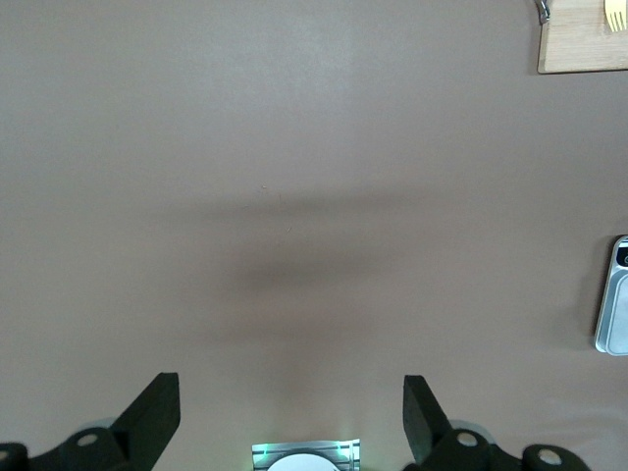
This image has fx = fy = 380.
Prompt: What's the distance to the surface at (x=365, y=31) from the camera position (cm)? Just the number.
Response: 48.5

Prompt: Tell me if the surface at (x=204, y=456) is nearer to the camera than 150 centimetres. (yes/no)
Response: yes

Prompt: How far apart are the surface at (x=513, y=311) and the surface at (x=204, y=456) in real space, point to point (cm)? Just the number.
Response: 59.6

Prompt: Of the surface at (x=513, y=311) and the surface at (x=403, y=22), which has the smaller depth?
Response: surface at (x=403, y=22)

